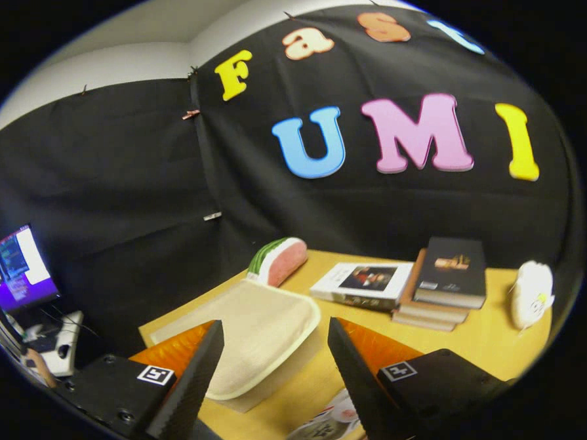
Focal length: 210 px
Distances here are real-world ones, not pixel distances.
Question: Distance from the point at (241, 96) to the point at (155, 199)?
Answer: 79.0 centimetres

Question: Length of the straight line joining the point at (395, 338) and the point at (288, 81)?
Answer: 111.1 centimetres

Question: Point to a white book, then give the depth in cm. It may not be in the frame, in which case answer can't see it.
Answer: (363, 283), 52.6 centimetres

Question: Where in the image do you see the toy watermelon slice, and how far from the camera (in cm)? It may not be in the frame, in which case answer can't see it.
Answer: (278, 260), 68.7 centimetres

